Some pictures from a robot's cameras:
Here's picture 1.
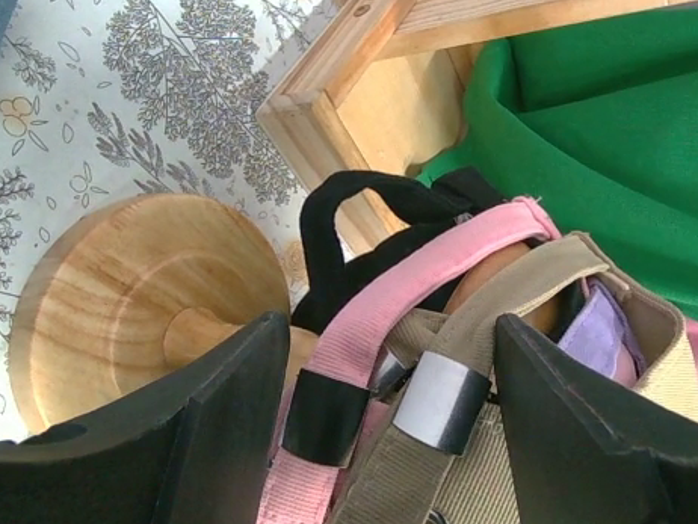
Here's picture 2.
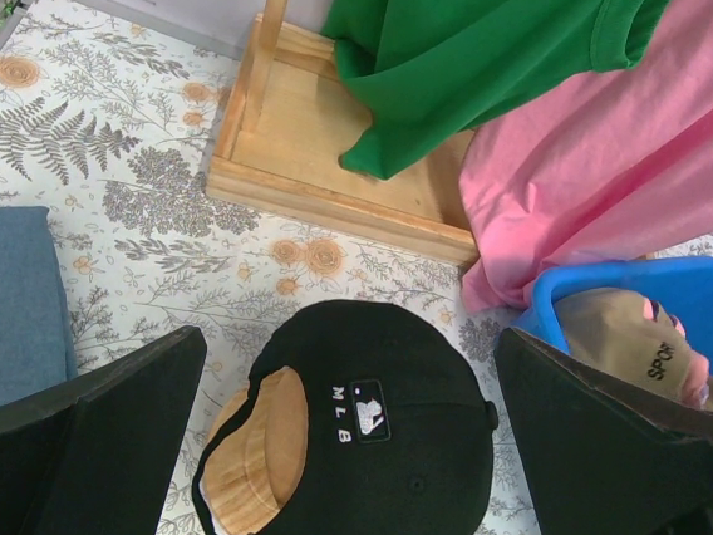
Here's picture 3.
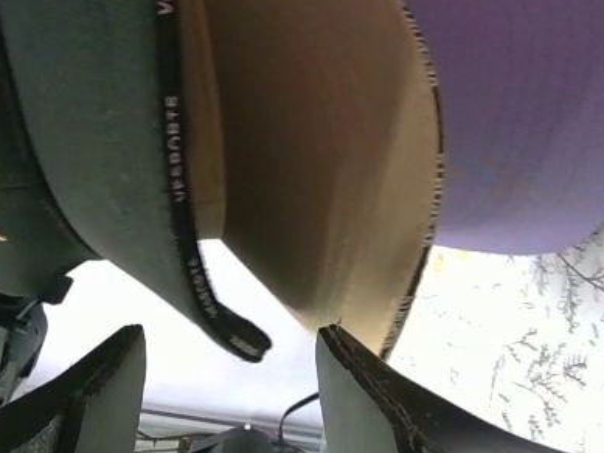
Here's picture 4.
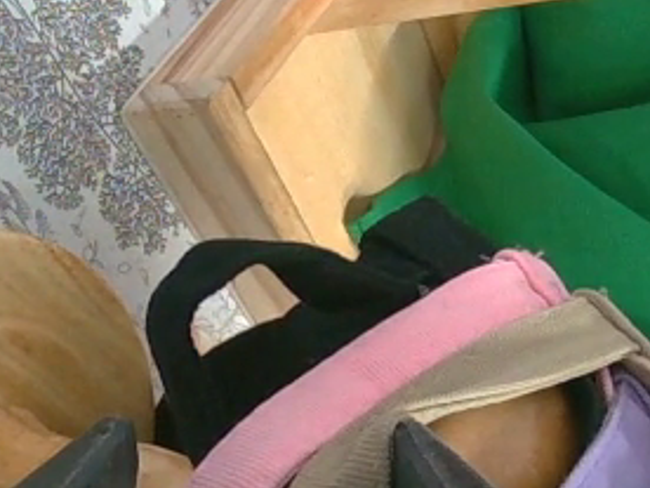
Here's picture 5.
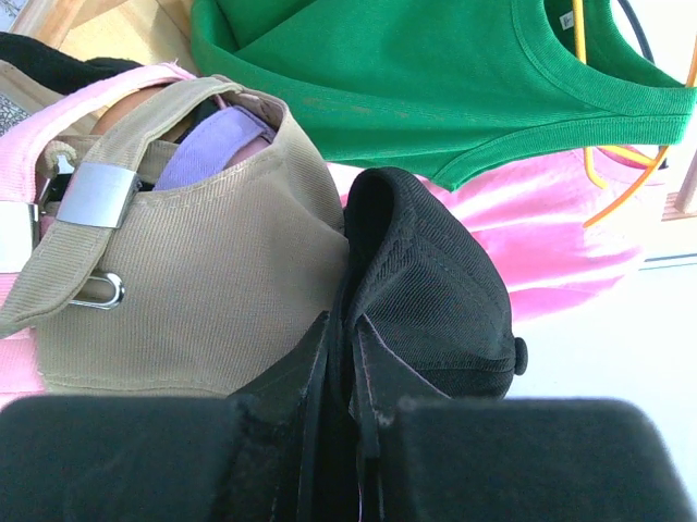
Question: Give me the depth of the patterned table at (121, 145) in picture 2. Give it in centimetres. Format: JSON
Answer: {"answer_cm": 50.1}

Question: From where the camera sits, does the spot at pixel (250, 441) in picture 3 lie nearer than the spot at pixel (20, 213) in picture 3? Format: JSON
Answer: {"answer": false}

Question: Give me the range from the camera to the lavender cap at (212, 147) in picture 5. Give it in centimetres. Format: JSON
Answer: {"answer_cm": 16.1}

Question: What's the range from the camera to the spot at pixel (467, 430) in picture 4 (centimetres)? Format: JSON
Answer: {"answer_cm": 14.5}

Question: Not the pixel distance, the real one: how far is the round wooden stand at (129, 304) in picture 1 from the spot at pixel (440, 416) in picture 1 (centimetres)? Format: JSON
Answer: {"answer_cm": 19.4}

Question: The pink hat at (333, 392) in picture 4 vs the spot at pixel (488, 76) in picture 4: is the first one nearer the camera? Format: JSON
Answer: {"answer": true}

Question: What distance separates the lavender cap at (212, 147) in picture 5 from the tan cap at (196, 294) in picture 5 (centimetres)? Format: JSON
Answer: {"answer_cm": 5.9}

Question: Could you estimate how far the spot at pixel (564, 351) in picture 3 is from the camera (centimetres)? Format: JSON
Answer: {"answer_cm": 23.8}

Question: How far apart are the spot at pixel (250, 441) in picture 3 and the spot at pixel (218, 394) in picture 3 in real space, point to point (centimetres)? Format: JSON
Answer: {"answer_cm": 36.1}

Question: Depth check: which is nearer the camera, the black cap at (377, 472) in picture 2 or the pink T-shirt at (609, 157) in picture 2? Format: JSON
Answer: {"answer": "black cap"}

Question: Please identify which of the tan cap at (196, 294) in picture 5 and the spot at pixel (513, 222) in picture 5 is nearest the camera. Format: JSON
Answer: {"answer": "tan cap at (196, 294) in picture 5"}

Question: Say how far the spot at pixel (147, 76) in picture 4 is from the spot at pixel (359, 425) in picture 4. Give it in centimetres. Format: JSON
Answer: {"answer_cm": 27.4}

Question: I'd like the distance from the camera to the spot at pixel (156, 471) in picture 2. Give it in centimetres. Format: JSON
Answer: {"answer_cm": 11.5}

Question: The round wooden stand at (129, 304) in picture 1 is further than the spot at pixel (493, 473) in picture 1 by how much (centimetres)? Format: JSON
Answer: {"answer_cm": 14.8}

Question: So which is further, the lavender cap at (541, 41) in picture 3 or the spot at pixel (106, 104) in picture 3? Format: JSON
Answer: {"answer": "lavender cap at (541, 41) in picture 3"}

